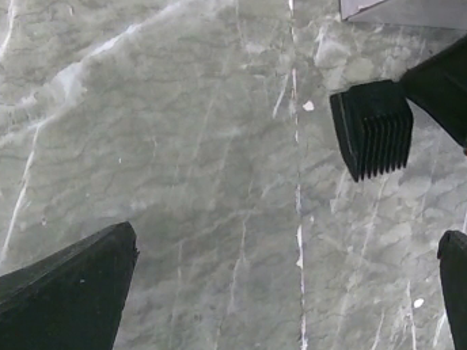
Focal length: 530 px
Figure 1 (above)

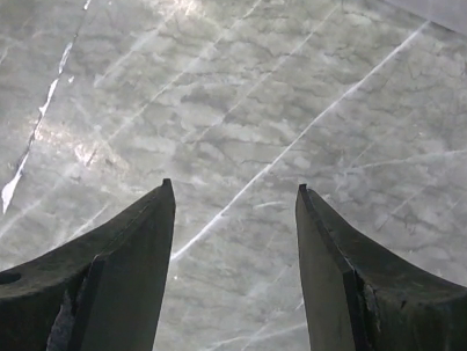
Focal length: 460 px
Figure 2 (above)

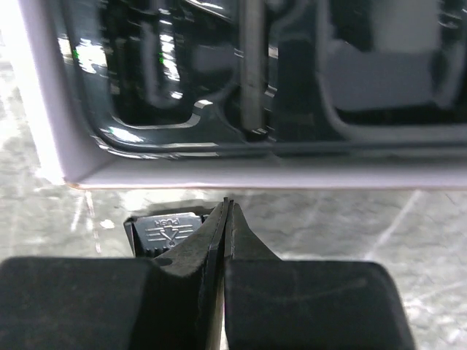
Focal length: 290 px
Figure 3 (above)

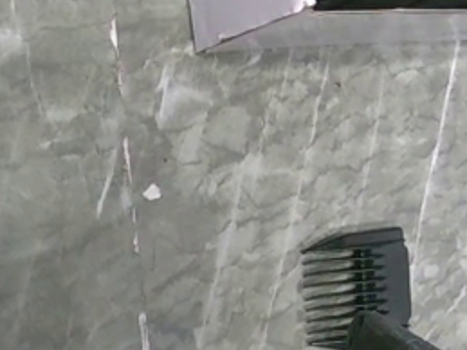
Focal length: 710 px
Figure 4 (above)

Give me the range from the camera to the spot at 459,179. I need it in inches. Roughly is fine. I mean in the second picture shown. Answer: 11 inches
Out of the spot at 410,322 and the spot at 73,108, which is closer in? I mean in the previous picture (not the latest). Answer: the spot at 73,108
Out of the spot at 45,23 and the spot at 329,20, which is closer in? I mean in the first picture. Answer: the spot at 45,23
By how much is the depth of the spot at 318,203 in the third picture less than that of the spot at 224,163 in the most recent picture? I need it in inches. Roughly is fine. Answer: 5 inches
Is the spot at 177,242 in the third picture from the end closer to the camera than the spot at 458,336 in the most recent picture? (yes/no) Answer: yes
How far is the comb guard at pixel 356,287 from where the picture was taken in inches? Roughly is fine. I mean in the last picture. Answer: 12 inches
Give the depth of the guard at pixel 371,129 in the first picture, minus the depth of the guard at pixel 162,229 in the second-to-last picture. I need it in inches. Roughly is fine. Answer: 5 inches
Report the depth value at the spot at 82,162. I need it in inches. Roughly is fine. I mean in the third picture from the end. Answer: 11 inches
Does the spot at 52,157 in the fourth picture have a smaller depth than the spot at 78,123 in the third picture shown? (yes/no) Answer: no
